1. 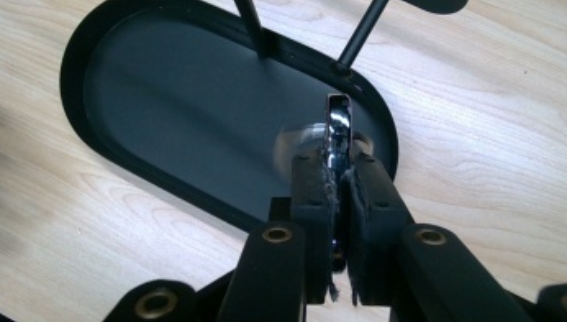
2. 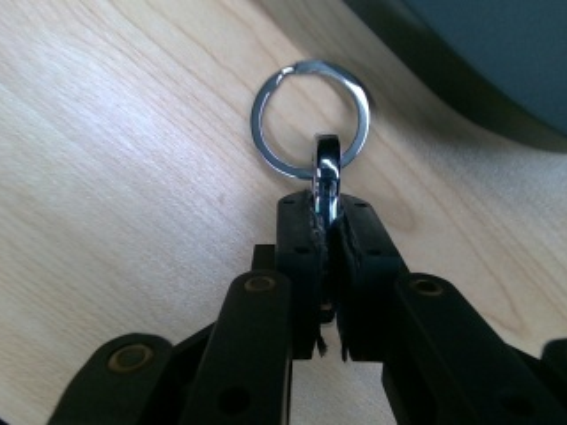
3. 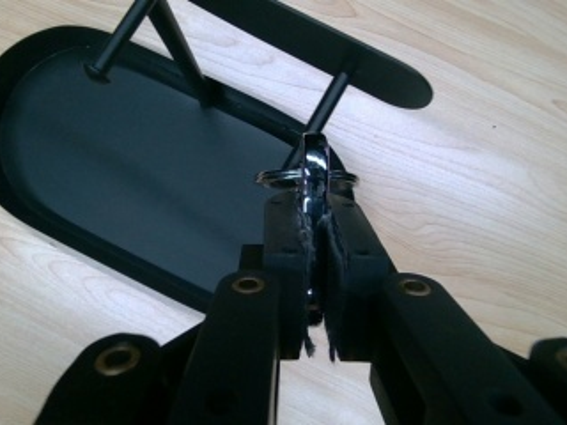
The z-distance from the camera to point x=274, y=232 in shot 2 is 11 cm.
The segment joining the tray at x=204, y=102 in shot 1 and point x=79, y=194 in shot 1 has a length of 14 cm.
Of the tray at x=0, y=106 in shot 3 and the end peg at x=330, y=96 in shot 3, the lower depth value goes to the end peg.
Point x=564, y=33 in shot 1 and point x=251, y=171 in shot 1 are 30 cm apart.
